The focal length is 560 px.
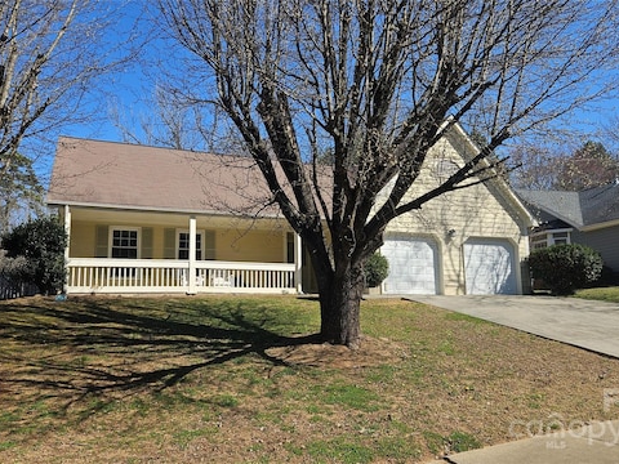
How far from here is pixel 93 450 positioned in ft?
19.7

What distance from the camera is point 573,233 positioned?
91.7ft

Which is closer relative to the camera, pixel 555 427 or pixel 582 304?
pixel 555 427

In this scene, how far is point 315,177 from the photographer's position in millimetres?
9735

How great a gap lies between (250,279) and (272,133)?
9.13 metres

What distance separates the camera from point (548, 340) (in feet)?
39.3

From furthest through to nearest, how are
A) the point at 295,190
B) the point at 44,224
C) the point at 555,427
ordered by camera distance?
the point at 44,224 → the point at 295,190 → the point at 555,427

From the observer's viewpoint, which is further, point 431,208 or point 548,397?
point 431,208

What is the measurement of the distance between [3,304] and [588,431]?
13.2 m

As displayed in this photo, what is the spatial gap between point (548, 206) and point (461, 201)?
1137cm

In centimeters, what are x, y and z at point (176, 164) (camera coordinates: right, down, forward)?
(-483, -246, 2044)

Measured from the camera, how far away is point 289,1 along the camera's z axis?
914 cm

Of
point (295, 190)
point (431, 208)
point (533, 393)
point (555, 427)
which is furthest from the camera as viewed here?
point (431, 208)

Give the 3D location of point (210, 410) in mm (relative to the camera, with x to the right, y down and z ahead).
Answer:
(-1263, 2291, 7218)

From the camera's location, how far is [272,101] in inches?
390

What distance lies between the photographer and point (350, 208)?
9.27 meters

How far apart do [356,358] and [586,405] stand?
3581 millimetres

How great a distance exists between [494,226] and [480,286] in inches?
94.5

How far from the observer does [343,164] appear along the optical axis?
897 cm

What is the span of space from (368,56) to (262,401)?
526 cm

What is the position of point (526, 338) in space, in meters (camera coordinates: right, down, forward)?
(4.76, 2.33, 12.15)

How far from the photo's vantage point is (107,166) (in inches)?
735

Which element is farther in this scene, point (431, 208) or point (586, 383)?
point (431, 208)
